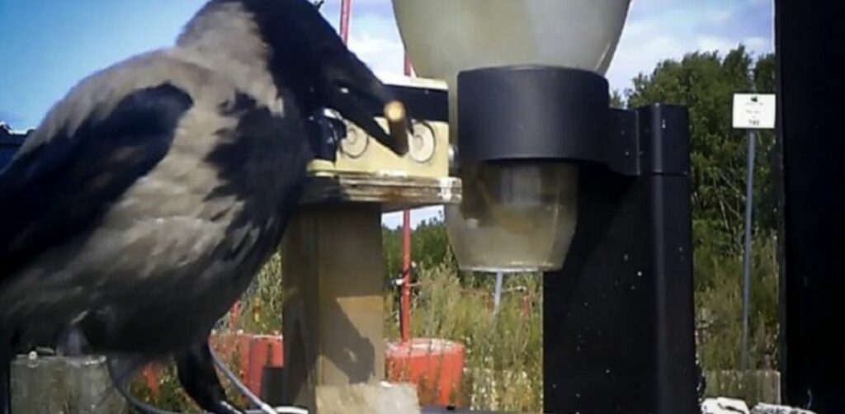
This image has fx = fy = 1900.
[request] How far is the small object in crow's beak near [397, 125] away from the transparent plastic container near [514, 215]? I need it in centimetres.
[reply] 14.2
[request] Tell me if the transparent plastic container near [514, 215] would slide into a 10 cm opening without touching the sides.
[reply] yes
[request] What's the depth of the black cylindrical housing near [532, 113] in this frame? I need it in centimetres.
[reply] 100.6
